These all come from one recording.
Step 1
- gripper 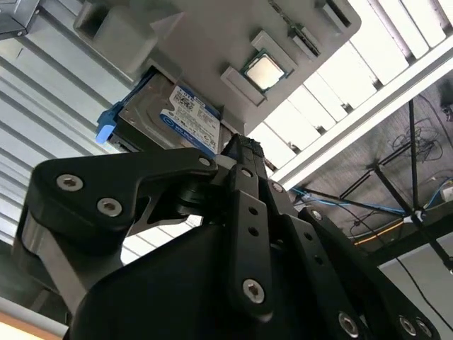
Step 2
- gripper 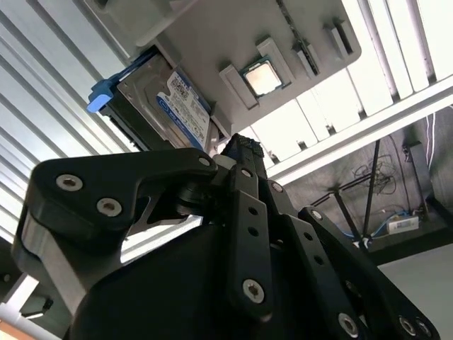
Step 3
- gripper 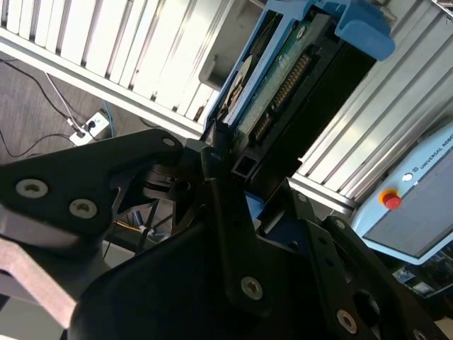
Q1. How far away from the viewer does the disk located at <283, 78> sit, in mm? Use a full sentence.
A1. The estimated depth of the disk located at <283, 78> from the camera is 107 mm.

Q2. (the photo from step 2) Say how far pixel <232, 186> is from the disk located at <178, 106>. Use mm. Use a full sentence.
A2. Measured point to point, pixel <232, 186> and the disk located at <178, 106> are 151 mm apart.

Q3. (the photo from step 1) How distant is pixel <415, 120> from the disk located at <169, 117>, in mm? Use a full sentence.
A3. Taking depth into account, the disk located at <169, 117> and pixel <415, 120> are 1324 mm apart.

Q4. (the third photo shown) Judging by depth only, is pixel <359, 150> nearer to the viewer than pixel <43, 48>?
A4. No

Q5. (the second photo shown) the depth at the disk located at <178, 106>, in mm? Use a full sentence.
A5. The disk located at <178, 106> appears at a camera distance of 239 mm.

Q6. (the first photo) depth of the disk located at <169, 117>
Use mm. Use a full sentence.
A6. The depth of the disk located at <169, 117> is 229 mm.

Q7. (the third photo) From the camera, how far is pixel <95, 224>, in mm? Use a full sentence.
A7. From where the picture was taken, pixel <95, 224> is about 66 mm away.

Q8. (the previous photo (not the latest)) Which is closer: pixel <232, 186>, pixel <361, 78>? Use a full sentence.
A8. When pixel <232, 186> and pixel <361, 78> are compared by distance to the camera, the closer is pixel <232, 186>.

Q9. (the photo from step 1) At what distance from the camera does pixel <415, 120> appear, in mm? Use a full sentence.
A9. Pixel <415, 120> is at a depth of 1209 mm.

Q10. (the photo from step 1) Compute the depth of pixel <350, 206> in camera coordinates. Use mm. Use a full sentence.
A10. The estimated depth of pixel <350, 206> from the camera is 1463 mm.

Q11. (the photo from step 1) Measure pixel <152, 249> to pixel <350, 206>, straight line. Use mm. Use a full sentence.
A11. The vector from pixel <152, 249> to pixel <350, 206> has a length of 1255 mm.

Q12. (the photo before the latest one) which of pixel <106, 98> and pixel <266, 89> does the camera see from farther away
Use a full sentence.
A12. For pixel <106, 98> versus pixel <266, 89>, the deeper object is pixel <266, 89>.

